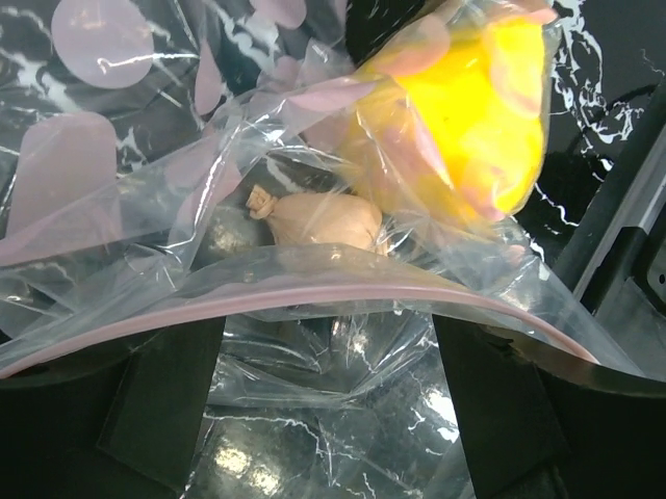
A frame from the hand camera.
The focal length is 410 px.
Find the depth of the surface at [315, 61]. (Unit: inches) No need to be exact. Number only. 7
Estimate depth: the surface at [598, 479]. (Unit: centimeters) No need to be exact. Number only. 7
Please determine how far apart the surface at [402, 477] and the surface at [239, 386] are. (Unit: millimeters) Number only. 96
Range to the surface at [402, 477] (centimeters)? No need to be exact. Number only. 20
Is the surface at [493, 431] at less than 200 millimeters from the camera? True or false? true
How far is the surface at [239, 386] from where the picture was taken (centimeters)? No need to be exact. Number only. 17
